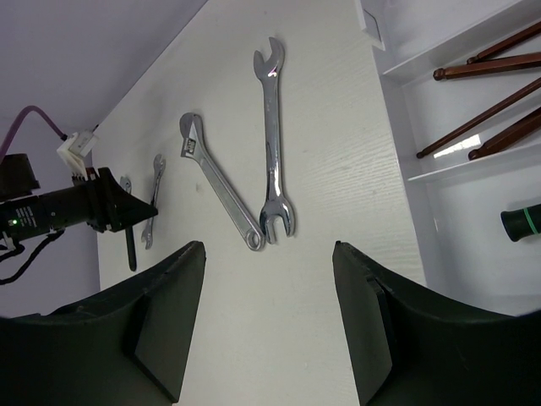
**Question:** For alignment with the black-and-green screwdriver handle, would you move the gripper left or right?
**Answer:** right

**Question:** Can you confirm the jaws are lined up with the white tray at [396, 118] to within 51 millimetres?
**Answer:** nope

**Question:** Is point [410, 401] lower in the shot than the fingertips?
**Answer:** yep

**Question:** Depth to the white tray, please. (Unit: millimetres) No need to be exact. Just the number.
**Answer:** 241

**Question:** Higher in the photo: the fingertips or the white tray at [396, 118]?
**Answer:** the white tray at [396, 118]

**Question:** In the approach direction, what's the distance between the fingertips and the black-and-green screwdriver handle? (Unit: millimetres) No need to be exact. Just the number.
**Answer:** 39

